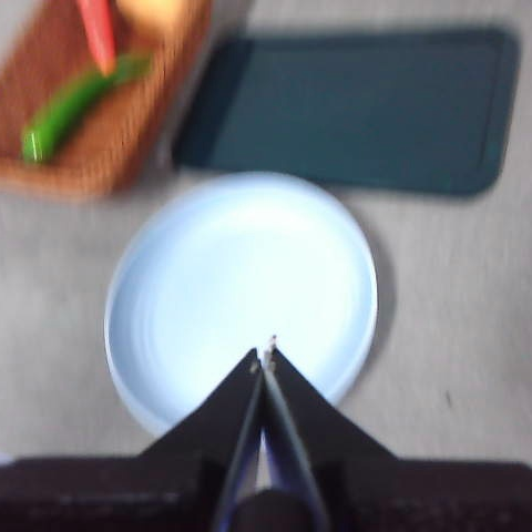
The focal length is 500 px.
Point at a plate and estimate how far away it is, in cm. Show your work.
Location: (190, 334)
Edges: (104, 321), (375, 273)
Size in the image = √((375 − 104)² + (321 − 273)²) = 275 px
Actual size ≈ 20.4 cm
Distance from the camera = focal length × actual size / size in the image = 500 × 20.4 / 275 = 37.1 cm
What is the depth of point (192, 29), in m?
0.44
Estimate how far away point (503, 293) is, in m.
0.32
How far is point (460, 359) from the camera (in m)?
0.31
